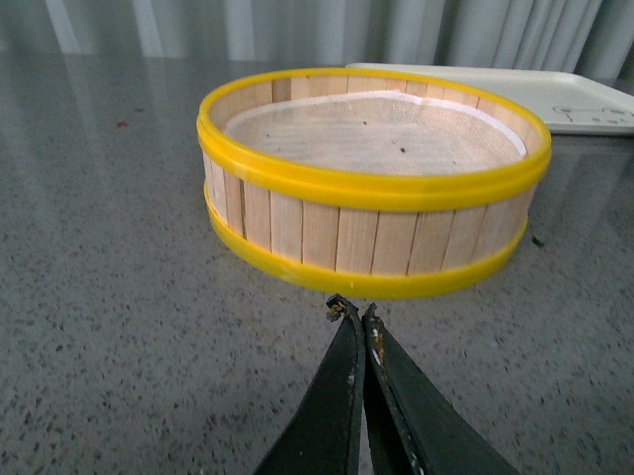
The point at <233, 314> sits 190mm from the camera.
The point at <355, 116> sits 350mm from the camera.
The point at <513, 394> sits 159mm from the camera.
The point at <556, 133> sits 440mm from the camera.
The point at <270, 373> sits 163mm from the camera.
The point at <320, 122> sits 339mm from the camera.
